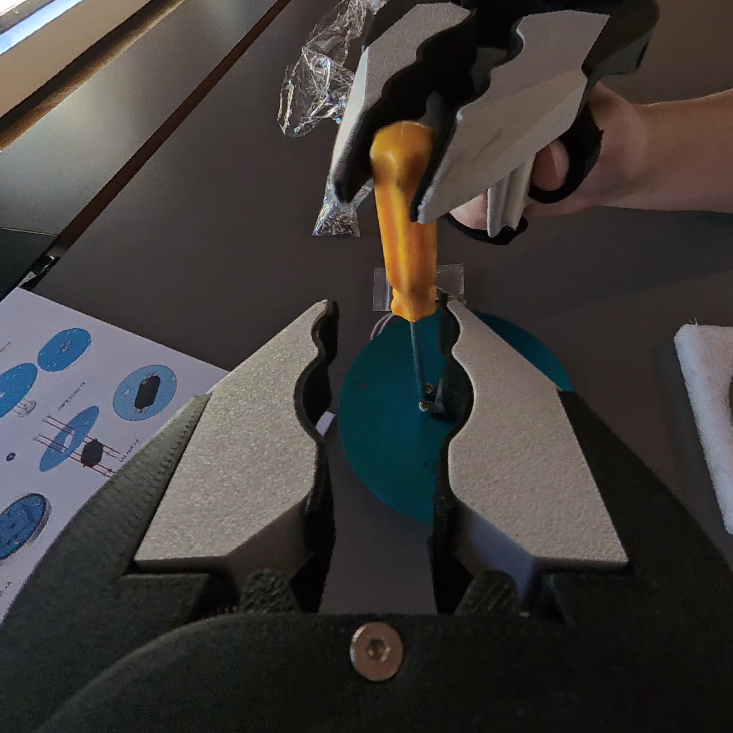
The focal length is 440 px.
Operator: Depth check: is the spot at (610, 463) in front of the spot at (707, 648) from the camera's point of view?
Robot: No
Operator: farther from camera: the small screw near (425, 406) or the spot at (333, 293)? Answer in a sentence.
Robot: In terms of distance to the camera, between the small screw near (425, 406) and the spot at (333, 293) the larger belongs to the spot at (333, 293).
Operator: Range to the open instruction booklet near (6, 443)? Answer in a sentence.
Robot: In camera coordinates, the open instruction booklet near (6, 443) has a depth of 286 mm.
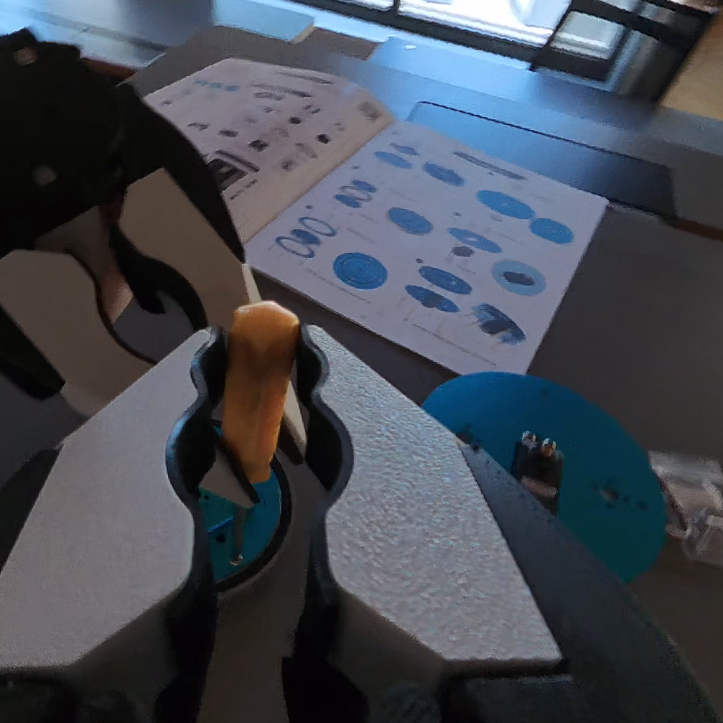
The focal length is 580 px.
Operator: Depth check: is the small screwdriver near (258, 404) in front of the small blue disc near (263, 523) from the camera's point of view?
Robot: Yes
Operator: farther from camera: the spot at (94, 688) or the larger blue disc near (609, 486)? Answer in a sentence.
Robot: In terms of distance to the camera, between the spot at (94, 688) and the larger blue disc near (609, 486) the larger belongs to the larger blue disc near (609, 486).
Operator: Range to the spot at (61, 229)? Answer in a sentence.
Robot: In camera coordinates, the spot at (61, 229) has a depth of 173 mm.
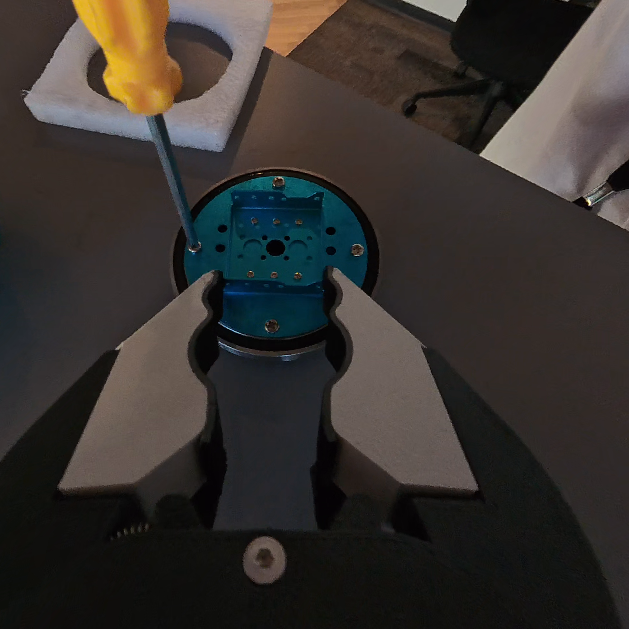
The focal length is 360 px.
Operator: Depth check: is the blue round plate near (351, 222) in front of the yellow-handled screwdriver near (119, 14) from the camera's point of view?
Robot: No
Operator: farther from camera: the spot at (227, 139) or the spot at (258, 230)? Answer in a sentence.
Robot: In terms of distance to the camera, between the spot at (227, 139) and the spot at (258, 230) the larger belongs to the spot at (227, 139).
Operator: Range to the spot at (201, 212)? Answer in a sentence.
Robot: In camera coordinates, the spot at (201, 212) has a depth of 161 mm.
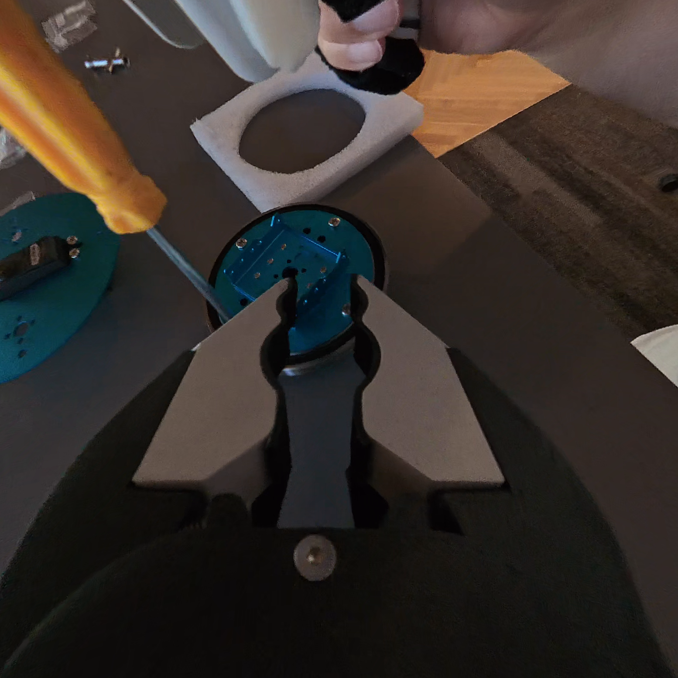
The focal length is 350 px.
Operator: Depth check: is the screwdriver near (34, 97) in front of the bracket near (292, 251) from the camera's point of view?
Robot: Yes
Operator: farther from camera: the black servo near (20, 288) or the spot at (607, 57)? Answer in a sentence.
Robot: In terms of distance to the camera, between the black servo near (20, 288) and the spot at (607, 57) the larger belongs to the black servo near (20, 288).
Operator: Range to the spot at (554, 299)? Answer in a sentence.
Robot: In camera coordinates, the spot at (554, 299) has a depth of 165 mm.
